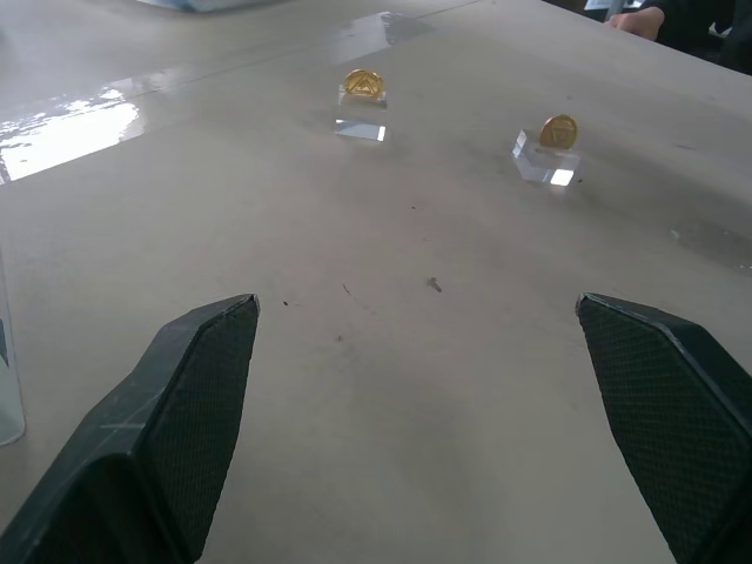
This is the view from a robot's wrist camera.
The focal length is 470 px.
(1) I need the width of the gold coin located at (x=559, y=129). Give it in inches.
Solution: About 0.8 inches
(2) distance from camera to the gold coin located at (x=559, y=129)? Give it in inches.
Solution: About 10.5 inches
